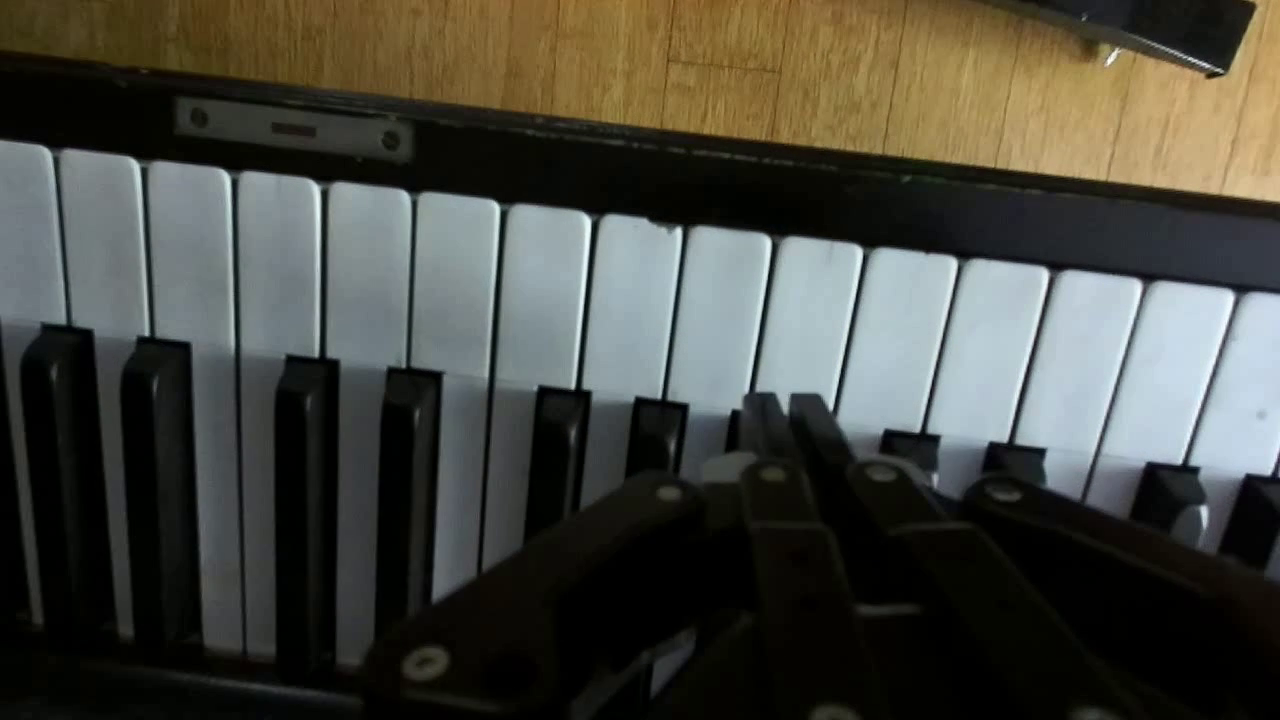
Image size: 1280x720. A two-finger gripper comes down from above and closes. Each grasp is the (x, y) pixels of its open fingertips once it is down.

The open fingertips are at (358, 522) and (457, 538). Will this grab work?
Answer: Yes

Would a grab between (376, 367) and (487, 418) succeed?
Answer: No

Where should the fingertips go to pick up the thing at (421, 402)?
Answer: [[348, 495], [467, 512]]

